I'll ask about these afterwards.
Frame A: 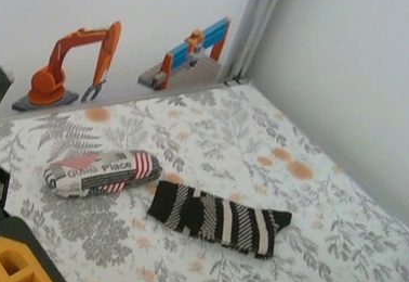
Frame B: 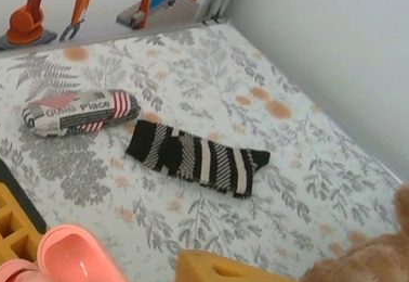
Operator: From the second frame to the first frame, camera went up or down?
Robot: up
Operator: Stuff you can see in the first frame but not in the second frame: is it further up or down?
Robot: up
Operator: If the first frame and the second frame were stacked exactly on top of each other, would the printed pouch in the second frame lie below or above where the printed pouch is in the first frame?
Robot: above
